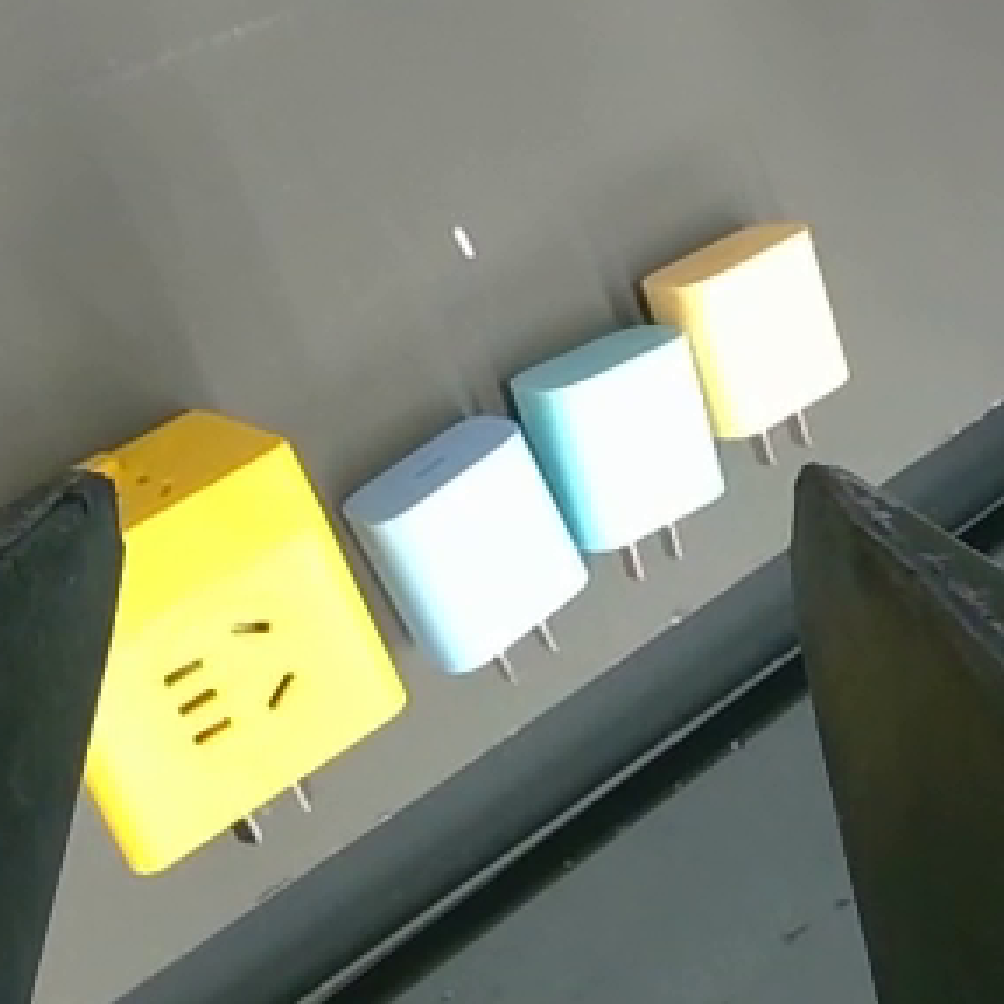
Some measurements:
- the light blue block near (460,526) span across: 4.2 cm
- the small yellow block near (746,299) z distance from camera: 33.7 cm
- the yellow cube near (250,673) depth: 24.7 cm
